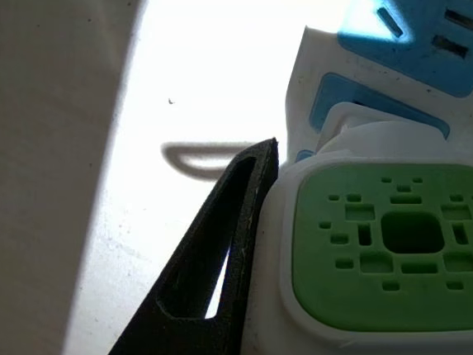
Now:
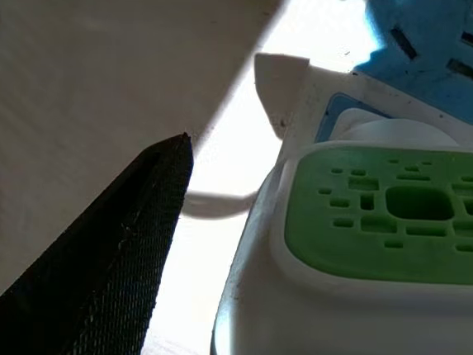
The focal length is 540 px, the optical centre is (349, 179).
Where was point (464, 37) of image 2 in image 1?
moved
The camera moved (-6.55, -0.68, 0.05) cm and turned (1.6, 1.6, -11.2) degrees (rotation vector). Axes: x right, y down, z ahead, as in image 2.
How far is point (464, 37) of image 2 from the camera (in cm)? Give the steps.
Same point in image 1: it moved, so can't triangulate
Depth by eye: about 12.4 cm
